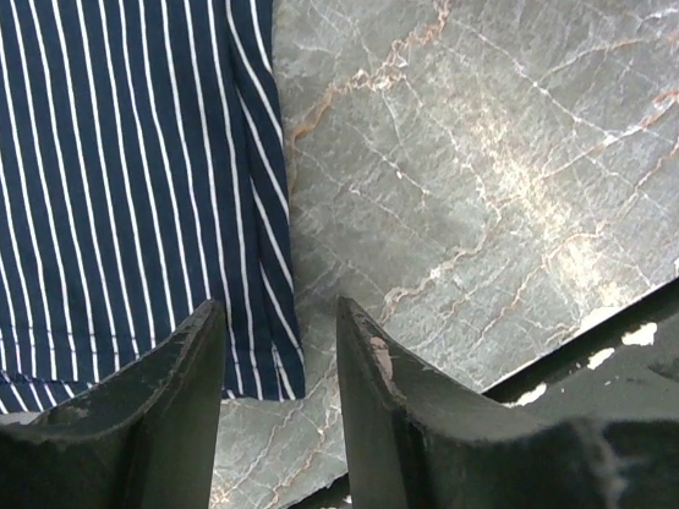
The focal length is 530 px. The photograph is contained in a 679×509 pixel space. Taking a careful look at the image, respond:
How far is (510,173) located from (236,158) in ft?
0.239

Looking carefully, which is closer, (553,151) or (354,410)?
(354,410)

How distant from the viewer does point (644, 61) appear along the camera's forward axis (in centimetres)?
13.7

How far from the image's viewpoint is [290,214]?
0.482ft

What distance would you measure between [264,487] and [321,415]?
3.2cm

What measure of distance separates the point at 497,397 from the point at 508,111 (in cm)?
8.0

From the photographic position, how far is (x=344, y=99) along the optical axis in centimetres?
14.0

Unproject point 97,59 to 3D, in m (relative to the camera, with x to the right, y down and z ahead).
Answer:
(-0.066, -0.053, 0.136)

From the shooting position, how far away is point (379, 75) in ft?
0.454

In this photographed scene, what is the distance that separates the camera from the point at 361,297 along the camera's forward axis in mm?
152

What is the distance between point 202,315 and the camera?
0.126 m

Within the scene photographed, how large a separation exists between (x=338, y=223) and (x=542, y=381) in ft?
0.242

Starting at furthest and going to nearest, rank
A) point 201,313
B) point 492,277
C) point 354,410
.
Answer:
point 492,277, point 201,313, point 354,410

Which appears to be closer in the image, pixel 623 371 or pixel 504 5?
pixel 504 5

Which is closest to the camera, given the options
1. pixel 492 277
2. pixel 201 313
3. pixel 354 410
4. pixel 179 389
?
pixel 179 389

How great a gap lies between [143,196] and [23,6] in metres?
0.060

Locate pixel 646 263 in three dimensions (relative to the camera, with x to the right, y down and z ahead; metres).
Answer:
(0.081, 0.002, 0.149)

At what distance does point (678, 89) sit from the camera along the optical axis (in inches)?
5.47

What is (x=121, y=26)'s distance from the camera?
13.4 centimetres

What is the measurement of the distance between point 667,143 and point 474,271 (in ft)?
0.187

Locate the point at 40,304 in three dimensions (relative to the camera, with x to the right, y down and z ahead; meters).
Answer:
(-0.090, 0.015, 0.151)

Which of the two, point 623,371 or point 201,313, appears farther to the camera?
point 623,371

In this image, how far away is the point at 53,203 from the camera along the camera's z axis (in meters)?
0.144
